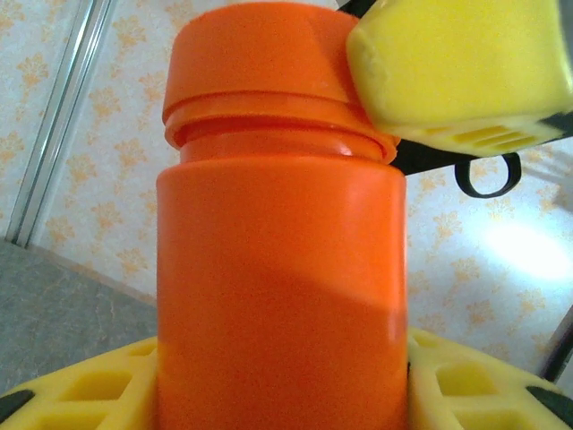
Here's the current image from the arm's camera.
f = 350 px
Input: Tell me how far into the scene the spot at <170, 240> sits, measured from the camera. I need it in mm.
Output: Approx. 59 millimeters.
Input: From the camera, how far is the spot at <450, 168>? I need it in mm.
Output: Approx. 618 millimeters.
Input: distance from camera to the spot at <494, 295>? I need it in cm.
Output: Approx. 66.2 centimeters.
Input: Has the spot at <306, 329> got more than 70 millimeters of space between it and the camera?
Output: No.
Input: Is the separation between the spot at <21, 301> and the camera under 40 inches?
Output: Yes.
